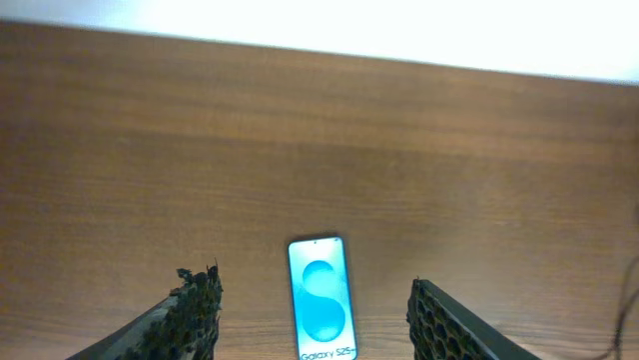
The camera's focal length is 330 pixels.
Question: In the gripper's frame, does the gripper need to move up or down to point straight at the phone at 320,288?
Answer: down

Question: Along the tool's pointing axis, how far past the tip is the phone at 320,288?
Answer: 0.246 m

